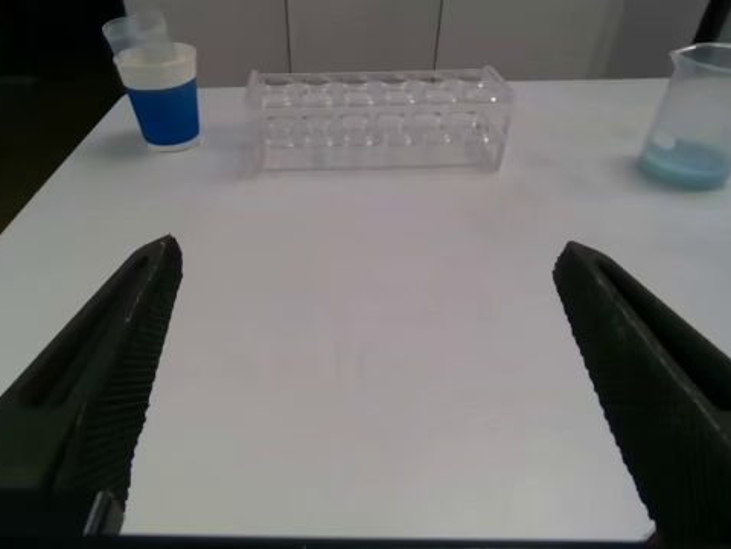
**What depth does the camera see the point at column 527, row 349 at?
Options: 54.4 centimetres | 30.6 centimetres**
30.6 centimetres

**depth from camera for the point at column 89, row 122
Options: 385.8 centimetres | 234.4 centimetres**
234.4 centimetres

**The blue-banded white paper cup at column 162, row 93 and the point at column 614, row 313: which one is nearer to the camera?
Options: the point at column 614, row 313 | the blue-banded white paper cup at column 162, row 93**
the point at column 614, row 313

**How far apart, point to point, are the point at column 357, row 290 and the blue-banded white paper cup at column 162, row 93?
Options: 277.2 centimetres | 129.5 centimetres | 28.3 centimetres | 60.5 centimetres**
28.3 centimetres

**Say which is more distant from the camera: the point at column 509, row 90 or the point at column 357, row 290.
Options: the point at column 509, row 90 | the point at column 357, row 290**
the point at column 509, row 90

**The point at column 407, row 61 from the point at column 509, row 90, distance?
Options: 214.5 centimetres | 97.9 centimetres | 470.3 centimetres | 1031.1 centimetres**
97.9 centimetres

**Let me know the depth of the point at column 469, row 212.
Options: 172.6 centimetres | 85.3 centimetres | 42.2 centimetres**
42.2 centimetres

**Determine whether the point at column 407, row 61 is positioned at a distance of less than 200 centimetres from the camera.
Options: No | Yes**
Yes

